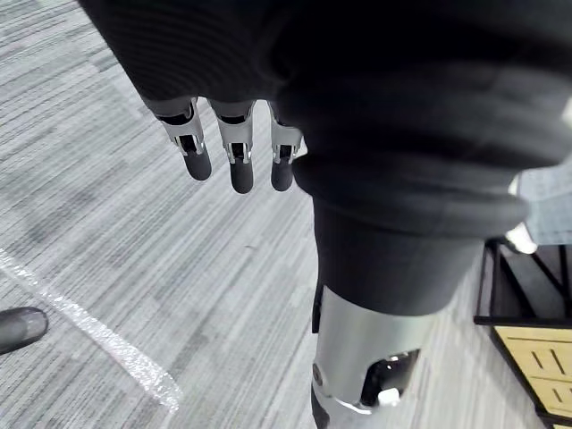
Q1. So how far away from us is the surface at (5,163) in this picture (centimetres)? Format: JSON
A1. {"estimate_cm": 50}

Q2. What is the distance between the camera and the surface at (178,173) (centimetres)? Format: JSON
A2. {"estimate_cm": 67}

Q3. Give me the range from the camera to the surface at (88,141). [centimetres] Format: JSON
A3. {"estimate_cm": 59}

